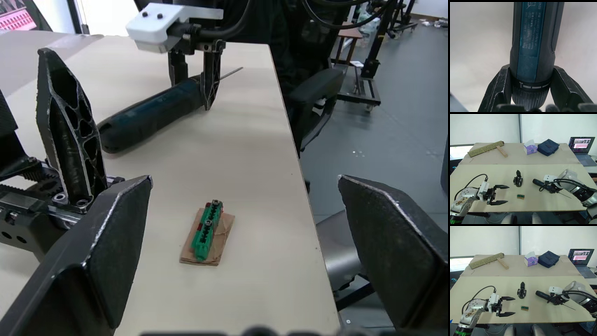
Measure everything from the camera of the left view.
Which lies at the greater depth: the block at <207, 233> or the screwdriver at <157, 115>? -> The screwdriver
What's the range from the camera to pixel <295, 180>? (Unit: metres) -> 0.271 metres
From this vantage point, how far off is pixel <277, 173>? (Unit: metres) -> 0.281 metres
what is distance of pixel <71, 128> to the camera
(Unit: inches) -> 5.0 inches
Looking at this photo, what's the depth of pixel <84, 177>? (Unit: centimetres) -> 14.0 centimetres
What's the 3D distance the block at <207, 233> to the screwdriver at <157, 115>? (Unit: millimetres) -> 175 millimetres
